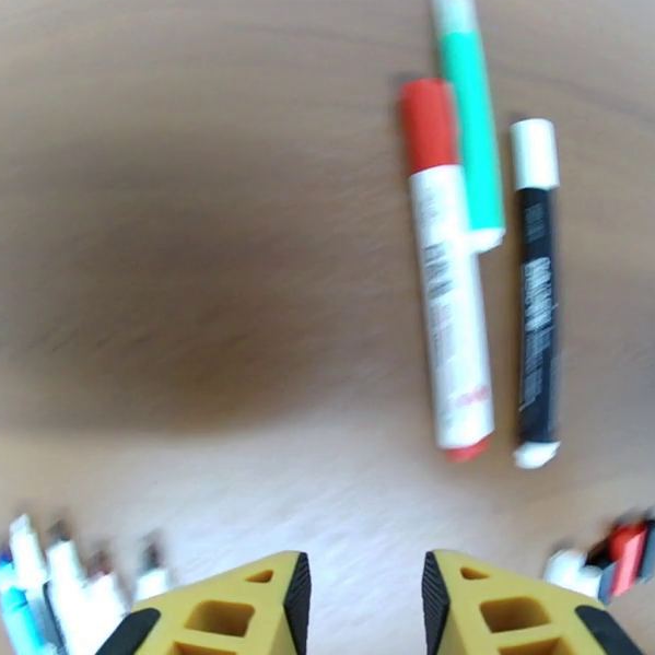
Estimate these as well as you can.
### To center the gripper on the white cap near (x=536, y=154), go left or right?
The answer is right.

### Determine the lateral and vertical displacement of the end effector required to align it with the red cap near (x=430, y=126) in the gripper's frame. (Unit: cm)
Shift 2.0 cm right and 8.2 cm up.

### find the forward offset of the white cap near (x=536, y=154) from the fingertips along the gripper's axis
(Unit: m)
0.129 m along the approach axis.

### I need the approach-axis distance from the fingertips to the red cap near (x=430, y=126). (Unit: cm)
Estimated 11.6 cm.

